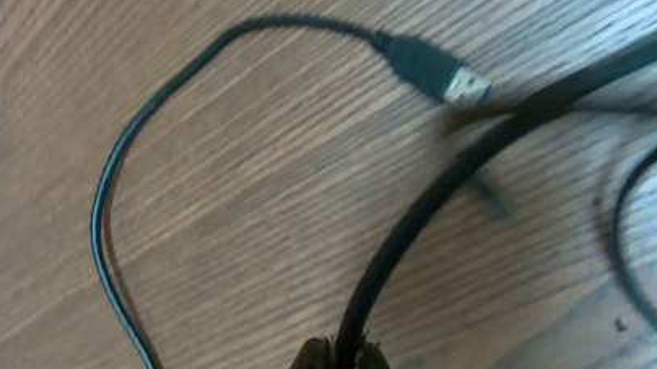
[INFO] farther of the spot at pixel [186, 225] and the spot at pixel [565, 4]: The spot at pixel [186, 225].
[INFO] the spot at pixel [218, 264] depth: 9 inches.
[INFO] the spot at pixel [600, 329] observed depth: 7 inches.
